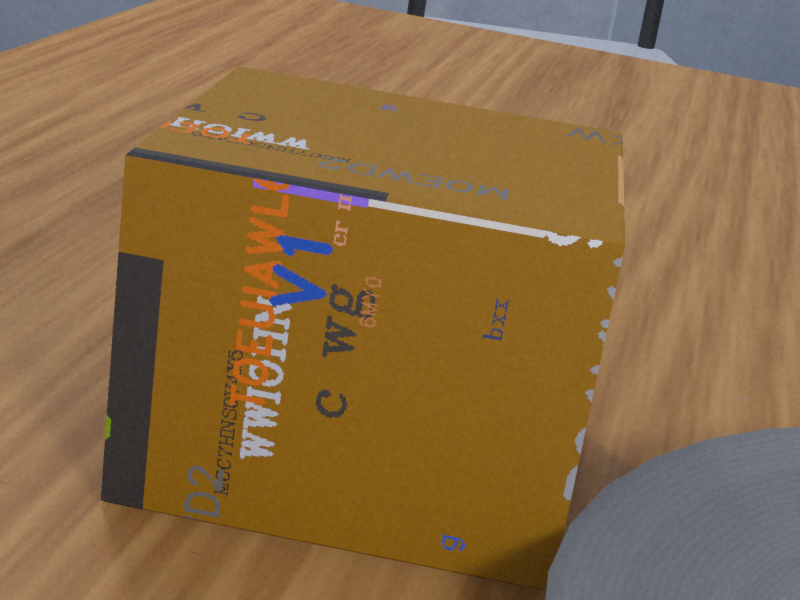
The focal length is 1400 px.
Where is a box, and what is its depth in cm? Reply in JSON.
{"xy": [363, 321], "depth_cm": 30.0}
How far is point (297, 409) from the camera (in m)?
0.309
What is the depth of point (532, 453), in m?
0.305
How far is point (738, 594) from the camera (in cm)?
30.8
